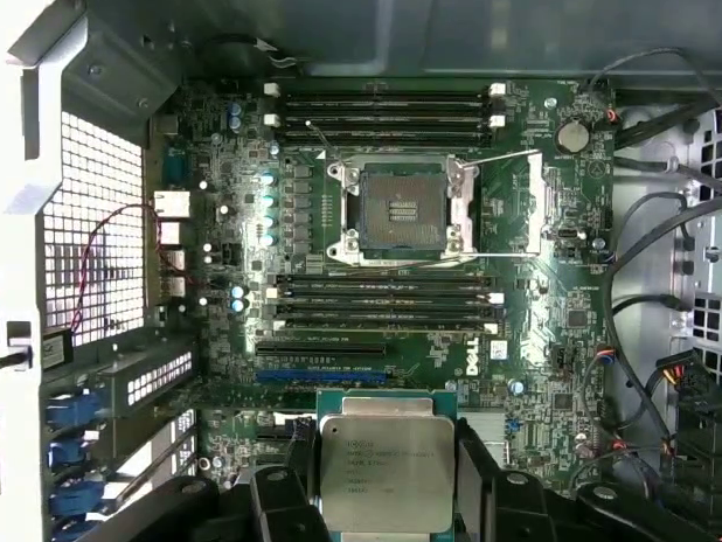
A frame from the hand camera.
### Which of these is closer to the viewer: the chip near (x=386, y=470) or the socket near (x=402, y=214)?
The chip sits closer.

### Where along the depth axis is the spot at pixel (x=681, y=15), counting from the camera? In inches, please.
9.1 inches or so.

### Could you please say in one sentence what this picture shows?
The picture shows a gripper holding a processor over a green motherboard with an empty processor socket inside an open computer case.

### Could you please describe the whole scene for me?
A black gripper holds a processor chip with a silver metal lid above the inside of an open computer case. Below it is a green Dell motherboard with an open, empty processor socket, rows of black memory slots and a round coin-type battery. Black cables run along the right side, and a perforated metal panel and blue plastic parts are on the left.

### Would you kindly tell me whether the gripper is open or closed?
Closed around a processor chip

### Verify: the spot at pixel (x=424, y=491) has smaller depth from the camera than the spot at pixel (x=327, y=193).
Yes.

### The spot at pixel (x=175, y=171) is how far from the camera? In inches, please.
Somewhere near 12.4 inches.

